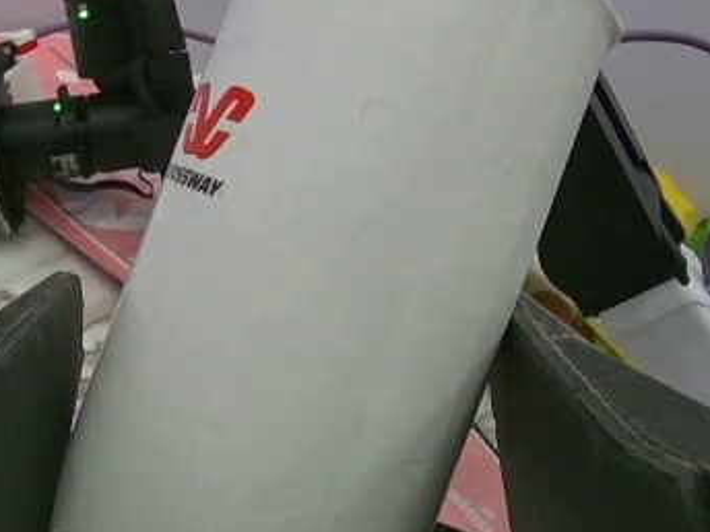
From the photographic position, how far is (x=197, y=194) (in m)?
0.115

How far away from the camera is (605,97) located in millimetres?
455

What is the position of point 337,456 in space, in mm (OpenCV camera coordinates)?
(-2, 25, 109)

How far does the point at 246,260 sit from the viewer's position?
109mm

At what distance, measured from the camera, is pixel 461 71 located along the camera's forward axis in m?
0.107

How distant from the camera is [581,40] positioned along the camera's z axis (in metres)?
0.116

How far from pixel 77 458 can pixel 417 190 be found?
64 mm

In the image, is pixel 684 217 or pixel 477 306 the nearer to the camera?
pixel 477 306

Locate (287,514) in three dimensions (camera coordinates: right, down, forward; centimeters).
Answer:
(-0.9, 3.2, 10.9)

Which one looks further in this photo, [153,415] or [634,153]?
[634,153]

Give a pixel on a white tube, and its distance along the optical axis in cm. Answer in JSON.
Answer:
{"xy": [339, 213], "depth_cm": 10.7}

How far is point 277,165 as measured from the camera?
0.357 ft

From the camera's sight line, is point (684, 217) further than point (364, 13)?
Yes

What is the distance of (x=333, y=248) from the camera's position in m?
0.108

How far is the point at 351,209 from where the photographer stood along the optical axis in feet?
0.352

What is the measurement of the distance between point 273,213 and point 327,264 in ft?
0.033

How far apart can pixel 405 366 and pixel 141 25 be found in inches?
17.64
